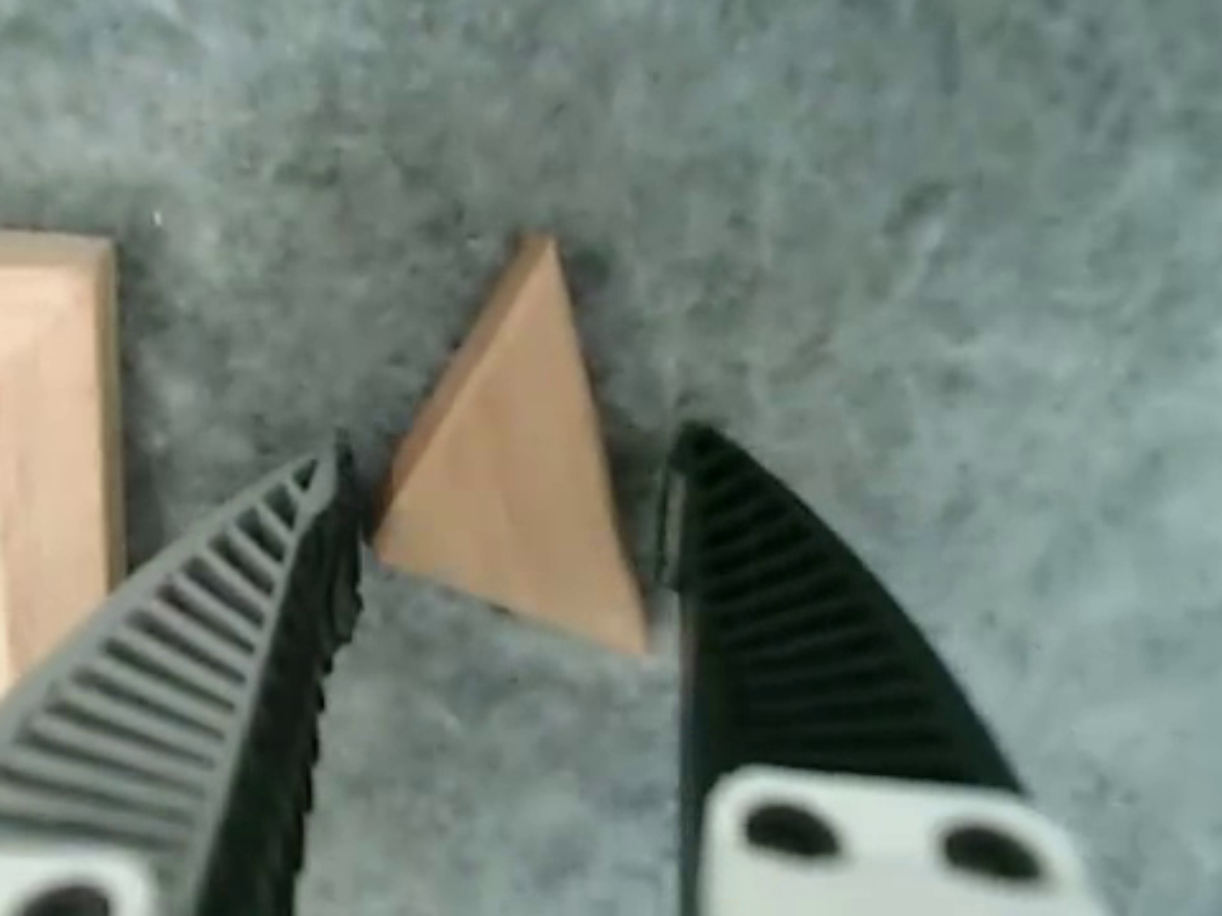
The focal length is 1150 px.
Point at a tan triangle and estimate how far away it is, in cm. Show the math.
Location: (501, 511)
Opposite edges: (391, 491), (599, 441)
Apparent size = sqrt((599 - 391)^2 + (491 - 441)^2) = 214 px
True size: about 2.1 cm
Distance = focal length * true size / apparent size = 1150 * 2.1 / 214 = 11.3 cm
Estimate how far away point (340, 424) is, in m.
0.115
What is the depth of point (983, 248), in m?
0.117
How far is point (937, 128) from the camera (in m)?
0.112
